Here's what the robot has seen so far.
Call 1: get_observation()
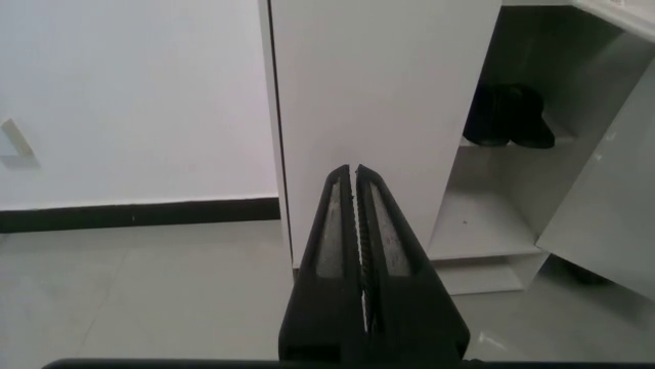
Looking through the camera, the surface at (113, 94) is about 59.1cm away.
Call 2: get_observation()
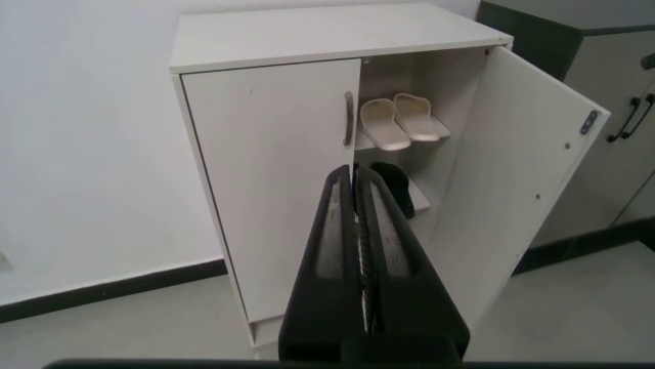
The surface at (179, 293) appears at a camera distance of 92.2cm.
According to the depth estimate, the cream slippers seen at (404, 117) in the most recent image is 64.6cm from the camera.
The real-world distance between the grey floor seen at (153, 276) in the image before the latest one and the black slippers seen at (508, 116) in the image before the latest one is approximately 71.9cm.
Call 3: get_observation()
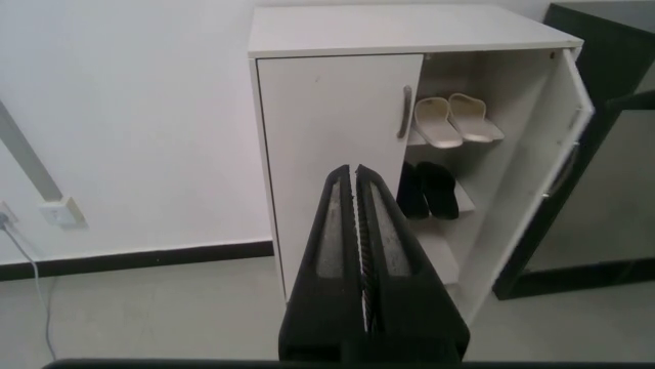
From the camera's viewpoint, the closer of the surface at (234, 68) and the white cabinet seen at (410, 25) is the white cabinet seen at (410, 25).
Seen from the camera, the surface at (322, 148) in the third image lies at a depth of 51.6cm.
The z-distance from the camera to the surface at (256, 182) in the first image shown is 73.0cm.
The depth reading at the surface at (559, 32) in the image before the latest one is 54.5cm.
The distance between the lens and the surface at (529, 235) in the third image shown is 76.3cm.
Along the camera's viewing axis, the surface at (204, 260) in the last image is 99.6cm out.
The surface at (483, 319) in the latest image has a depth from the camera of 91.9cm.
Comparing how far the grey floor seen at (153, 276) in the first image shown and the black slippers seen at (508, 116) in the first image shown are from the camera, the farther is the grey floor.
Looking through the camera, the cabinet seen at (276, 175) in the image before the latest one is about 50.1cm away.
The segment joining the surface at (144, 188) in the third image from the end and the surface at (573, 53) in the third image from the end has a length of 81.9cm.
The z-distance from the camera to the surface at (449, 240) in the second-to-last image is 71.4cm.
